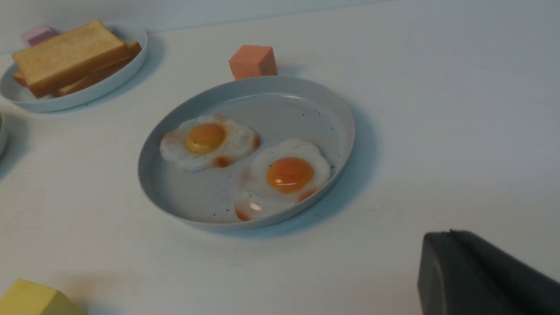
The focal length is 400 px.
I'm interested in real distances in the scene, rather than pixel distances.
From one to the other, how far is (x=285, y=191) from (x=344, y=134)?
79mm

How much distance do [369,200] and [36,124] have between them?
388 millimetres

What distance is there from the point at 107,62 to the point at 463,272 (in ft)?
1.615

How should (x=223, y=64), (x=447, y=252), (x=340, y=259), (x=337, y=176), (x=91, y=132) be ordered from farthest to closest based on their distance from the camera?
(x=223, y=64), (x=91, y=132), (x=337, y=176), (x=340, y=259), (x=447, y=252)

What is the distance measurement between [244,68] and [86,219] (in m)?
0.205

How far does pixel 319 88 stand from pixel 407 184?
13.3 cm

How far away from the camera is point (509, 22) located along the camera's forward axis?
0.436 m

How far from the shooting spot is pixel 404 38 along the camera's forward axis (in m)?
0.454

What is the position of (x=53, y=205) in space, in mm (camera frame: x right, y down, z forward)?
(-198, 42, 358)

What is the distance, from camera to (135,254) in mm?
301

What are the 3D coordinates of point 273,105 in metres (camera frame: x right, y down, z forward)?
(-0.007, -0.052, 0.400)

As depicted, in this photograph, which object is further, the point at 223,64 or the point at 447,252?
the point at 223,64

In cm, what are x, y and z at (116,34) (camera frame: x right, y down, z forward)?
(-22.9, -17.3, 57.6)

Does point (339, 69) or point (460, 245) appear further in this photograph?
point (339, 69)

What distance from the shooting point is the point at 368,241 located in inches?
10.65

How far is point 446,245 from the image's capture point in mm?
98

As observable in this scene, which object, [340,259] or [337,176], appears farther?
[337,176]

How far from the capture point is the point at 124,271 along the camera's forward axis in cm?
29.1

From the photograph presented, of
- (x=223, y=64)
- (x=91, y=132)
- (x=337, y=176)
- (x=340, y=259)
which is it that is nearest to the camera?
(x=340, y=259)

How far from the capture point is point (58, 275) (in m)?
0.300

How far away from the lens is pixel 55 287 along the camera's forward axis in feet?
0.958

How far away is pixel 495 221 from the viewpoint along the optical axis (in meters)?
0.263

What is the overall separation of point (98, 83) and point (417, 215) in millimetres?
375
